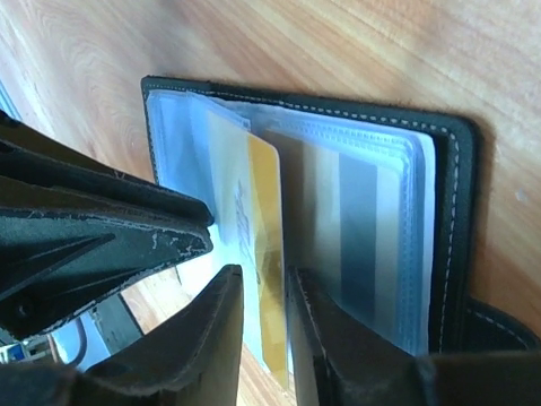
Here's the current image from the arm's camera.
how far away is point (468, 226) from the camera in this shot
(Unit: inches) roughly 4.0 in
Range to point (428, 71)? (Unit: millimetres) roughly 102 mm
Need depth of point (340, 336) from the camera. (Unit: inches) roughly 3.4 in
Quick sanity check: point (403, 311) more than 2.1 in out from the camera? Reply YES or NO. YES
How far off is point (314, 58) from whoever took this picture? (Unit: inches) roughly 5.1 in
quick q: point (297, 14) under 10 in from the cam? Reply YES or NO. YES
